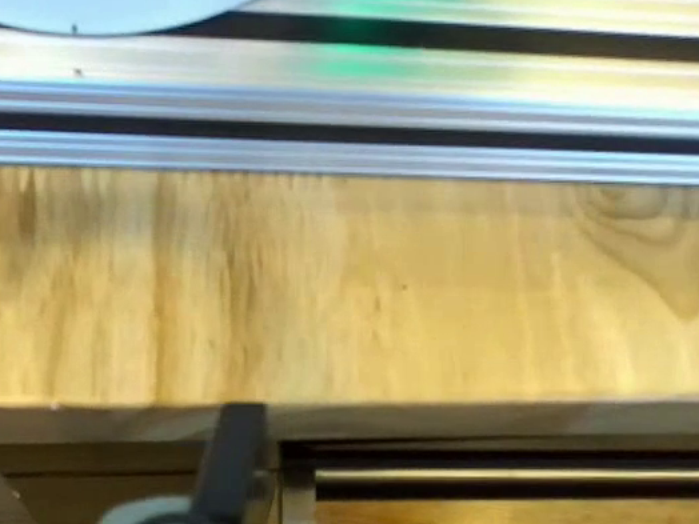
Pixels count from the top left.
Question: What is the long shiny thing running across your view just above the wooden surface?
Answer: A grooved metal rail

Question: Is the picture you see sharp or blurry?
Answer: The picture is rather blurry, with little fine detail.

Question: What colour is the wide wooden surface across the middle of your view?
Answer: It is a pale yellowish brown.

Question: How far away does the spot at (675, 158) sit from the point where this was shot? Reply in plain English.
Answer: The camera is 0.271 metres from the spot at (675, 158).

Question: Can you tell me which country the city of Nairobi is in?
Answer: Nairobi is in Kenya.

